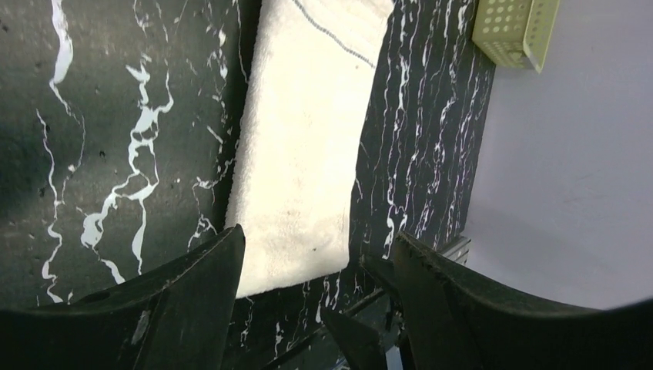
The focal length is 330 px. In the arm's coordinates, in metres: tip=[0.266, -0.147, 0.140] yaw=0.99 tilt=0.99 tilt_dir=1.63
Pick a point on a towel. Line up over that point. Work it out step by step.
Towel: at (320, 35)
Where the gripper would land: (176, 176)
Offset right in the picture ≈ 0.126 m
Offset up in the picture ≈ 0.094 m
Picture right, in the arm's axes = (cos(yaw), sin(yaw)) = (cos(0.99), sin(0.99)) = (0.549, 0.836)
Picture up, in the arm's axes = (-sin(yaw), cos(yaw)) = (-0.836, 0.549)
Move = offset right × picture right + offset up × picture up = 0.126 × (0.549, 0.836) + 0.094 × (-0.836, 0.549) = (-0.009, 0.157) m
New position = tip + move = (0.266, -0.147) + (-0.009, 0.157) = (0.257, 0.010) m
Length of the move = √((-0.009)² + 0.157²) = 0.157 m
Lined up before the move (within 0.02 m)? 0.157 ≥ 0.02, so no
